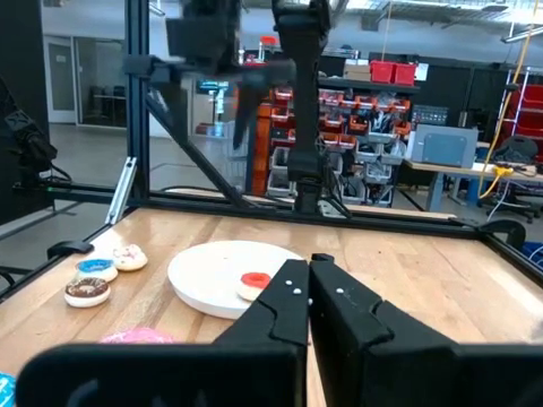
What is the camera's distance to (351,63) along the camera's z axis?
2.351 metres

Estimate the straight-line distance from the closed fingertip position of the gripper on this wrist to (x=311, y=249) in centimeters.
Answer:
53.2

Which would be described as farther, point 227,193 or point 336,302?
point 227,193

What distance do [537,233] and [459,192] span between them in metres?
0.781

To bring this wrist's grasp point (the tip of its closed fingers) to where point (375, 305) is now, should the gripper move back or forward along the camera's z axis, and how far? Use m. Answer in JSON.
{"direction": "back", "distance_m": 0.037}

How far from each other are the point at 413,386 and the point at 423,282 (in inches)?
21.93

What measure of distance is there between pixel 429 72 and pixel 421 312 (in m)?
4.488

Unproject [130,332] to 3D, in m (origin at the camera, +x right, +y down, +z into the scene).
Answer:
(-0.133, 0.122, 0.342)

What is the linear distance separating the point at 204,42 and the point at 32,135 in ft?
1.941

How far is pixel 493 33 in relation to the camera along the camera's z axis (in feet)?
14.839

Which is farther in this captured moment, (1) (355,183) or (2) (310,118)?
(1) (355,183)

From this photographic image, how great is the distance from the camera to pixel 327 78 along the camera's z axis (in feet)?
7.587

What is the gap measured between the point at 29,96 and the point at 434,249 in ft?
9.924

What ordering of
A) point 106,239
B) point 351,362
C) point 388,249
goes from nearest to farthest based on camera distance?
point 351,362 < point 106,239 < point 388,249

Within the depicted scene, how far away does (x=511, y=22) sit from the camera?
4.462 metres

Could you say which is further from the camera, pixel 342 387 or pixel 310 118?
pixel 310 118

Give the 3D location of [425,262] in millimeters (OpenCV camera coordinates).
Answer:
(263, 101, 619)

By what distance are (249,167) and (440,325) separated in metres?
2.485

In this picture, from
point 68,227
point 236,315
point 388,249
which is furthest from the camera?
point 68,227

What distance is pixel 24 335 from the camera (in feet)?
1.188

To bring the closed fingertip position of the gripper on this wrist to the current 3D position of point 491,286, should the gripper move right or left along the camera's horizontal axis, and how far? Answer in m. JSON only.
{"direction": "right", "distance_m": 0.324}

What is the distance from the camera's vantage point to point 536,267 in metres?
0.598

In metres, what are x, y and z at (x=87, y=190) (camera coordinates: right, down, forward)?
(-0.409, -0.029, 0.810)

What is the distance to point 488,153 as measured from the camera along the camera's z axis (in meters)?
2.378

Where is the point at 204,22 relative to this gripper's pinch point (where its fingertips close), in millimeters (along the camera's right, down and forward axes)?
(-74, -190, 234)

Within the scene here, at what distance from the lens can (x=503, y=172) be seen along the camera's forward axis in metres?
2.216

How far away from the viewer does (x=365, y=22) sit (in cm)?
462.2
